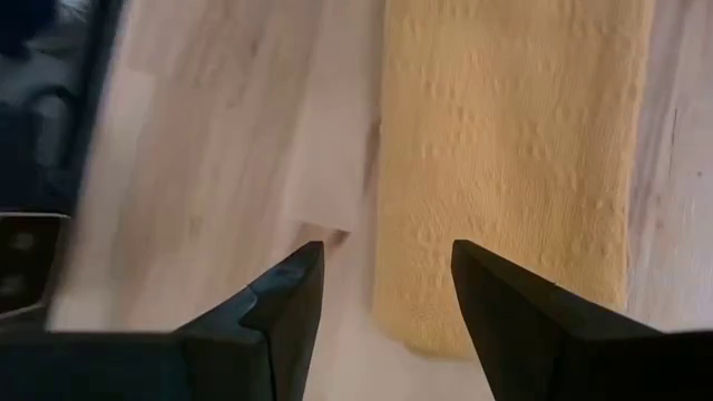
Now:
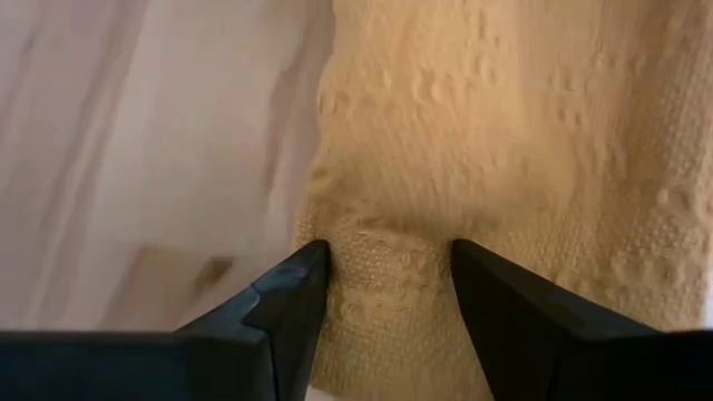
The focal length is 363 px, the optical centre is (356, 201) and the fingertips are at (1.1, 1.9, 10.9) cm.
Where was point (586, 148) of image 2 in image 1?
[549, 171]
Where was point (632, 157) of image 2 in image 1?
[580, 177]
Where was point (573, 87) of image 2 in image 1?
[538, 132]
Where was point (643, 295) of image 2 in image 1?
[590, 264]
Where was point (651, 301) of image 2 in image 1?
[594, 267]
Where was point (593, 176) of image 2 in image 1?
[555, 190]
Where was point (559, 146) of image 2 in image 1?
[529, 171]
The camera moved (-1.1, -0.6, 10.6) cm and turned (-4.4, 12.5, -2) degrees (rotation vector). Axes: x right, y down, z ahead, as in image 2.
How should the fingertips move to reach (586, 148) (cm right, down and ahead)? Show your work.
Match in image 1: (549, 171)
Lens distortion: small
With the camera's turn undone = (549, 171) rotated by (4.4, -12.5, 2) degrees = (459, 151)
Shift in x = 459 - 586 = -127 px
Pixels from centre = 459 - 356 = 103 px
Depth = (focal length * move right - pixels from centre * move ahead) / shift = (363 * (-1.1) - 103 * 10.6) / (-127) = (-399.3 - 1091.8) / (-127) = -1491.1 / (-127) = 11.7 cm
Right of the camera = (x - centre x) * depth / focal length = (586 - 356) * 11.7 / 363 = 7.4 cm
Down from the camera = (y - centre y) * depth / focal length = (148 - 201) * 11.7 / 363 = -1.7 cm
From the fingertips = (right, down, depth) - fingertips = (7.4, -1.7, 11.7) - (1.1, 1.9, 10.9) = (6.3, -3.6, 0.8) cm
If I closed now, would that point be between the fingertips? no
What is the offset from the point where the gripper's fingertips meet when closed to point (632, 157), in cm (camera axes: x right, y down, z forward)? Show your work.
Match in image 1: (580, 177)
Lens distortion: small
With the camera's turn undone = (580, 177) rotated by (4.4, -12.5, 2) degrees = (484, 158)
Shift in x = 484 - 632 = -148 px
Pixels from centre = 484 - 356 = 128 px
Depth = (focal length * move right - pixels from centre * move ahead) / shift = (363 * (-1.1) - 128 * 10.6) / (-148) = (-399.3 - 1356.8) / (-148) = -1756.1 / (-148) = 11.9 cm
Right of the camera: about 9.2 cm
Down from the camera: about -1.5 cm
From the fingertips = (right, down, depth) - fingertips = (9.2, -1.5, 11.9) - (1.1, 1.9, 10.9) = (8.1, -3.4, 1.0) cm
If I closed now, would that point be between the fingertips? no
